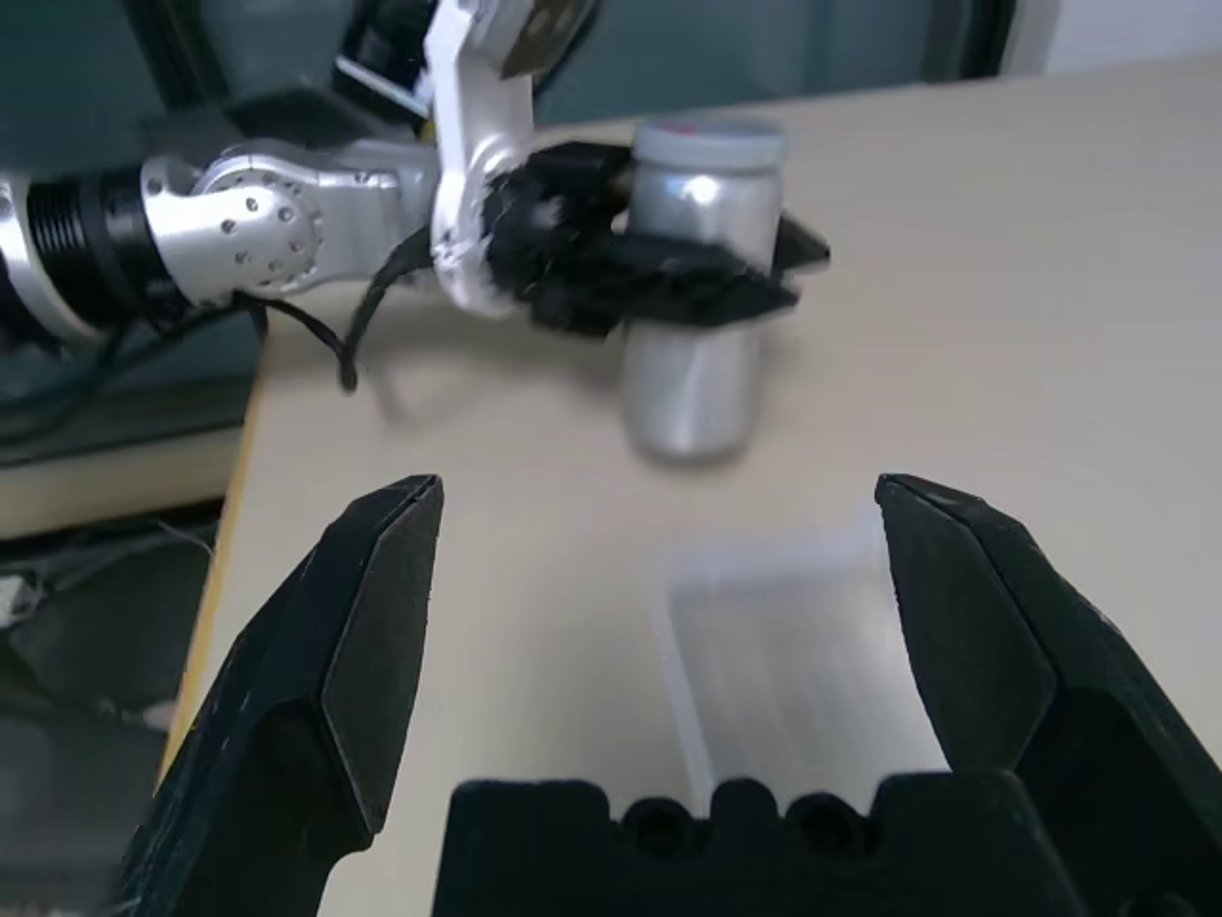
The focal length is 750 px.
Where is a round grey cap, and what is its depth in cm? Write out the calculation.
Pixel: (680, 142)
Opposite edges: (634, 142), (785, 142)
Size in pixels = 785 − 634 = 151 px
Real size ≈ 5.2 cm
Depth = focal length × real size ÷ size in pixels = 750 × 5.2 ÷ 151 = 25.8 cm
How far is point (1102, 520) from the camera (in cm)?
29.4
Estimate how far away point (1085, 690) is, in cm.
7.6
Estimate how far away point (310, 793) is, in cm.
8.0
